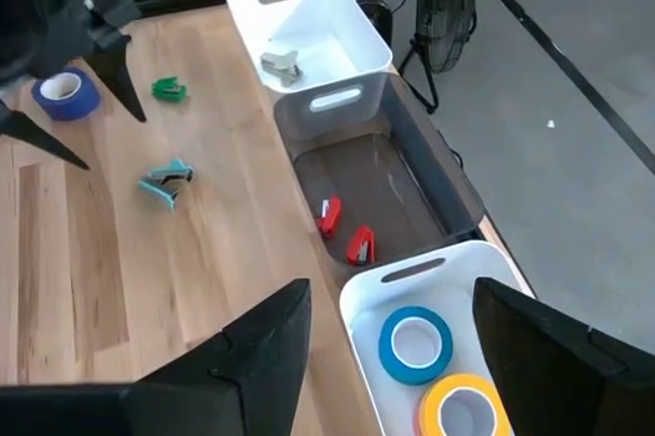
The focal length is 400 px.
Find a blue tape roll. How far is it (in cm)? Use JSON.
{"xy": [415, 346], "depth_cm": 34.1}
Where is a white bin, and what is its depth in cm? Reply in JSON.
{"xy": [323, 29], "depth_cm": 55.0}
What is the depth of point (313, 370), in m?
0.34
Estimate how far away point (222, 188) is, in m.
0.43
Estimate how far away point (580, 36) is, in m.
2.01
